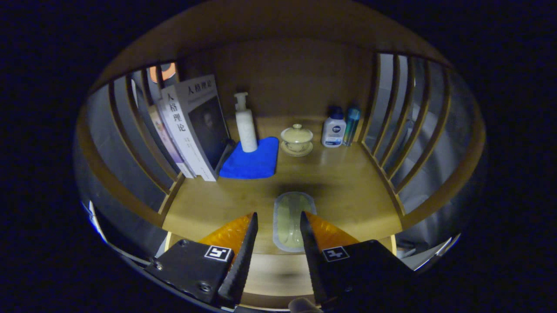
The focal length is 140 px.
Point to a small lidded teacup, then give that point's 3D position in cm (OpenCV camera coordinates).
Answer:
[296,137], at (3.6, -6.1, 34.3)

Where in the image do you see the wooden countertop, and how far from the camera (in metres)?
[348,182], 0.297 metres

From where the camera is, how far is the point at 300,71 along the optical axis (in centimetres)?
27.4

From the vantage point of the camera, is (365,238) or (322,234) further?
(365,238)

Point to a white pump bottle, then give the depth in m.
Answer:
(245, 124), 0.337 m

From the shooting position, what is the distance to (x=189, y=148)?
9.45 inches

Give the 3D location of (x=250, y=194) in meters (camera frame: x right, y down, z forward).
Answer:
(-0.068, 0.087, 0.285)

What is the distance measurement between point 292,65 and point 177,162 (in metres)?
0.39

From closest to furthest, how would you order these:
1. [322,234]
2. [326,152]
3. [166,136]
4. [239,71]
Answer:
[322,234] → [166,136] → [239,71] → [326,152]

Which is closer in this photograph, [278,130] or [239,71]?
[239,71]

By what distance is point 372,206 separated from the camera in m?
0.23

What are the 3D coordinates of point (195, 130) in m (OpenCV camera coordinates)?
(-0.170, -0.063, 0.230)

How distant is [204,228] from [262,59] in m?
0.45

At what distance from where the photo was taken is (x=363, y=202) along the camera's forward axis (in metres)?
0.25

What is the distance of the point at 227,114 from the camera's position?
1.180 feet

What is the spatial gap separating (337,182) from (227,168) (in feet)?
0.86

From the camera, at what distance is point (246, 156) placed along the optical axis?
369mm

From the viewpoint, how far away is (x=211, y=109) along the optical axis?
0.947 ft

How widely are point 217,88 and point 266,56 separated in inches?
6.18

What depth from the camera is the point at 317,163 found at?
0.36 metres

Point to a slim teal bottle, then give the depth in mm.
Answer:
[351, 124], 355 mm

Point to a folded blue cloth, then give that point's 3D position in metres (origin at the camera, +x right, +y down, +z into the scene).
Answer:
[253, 163], at (-0.073, 0.013, 0.345)

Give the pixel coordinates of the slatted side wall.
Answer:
(130, 143)
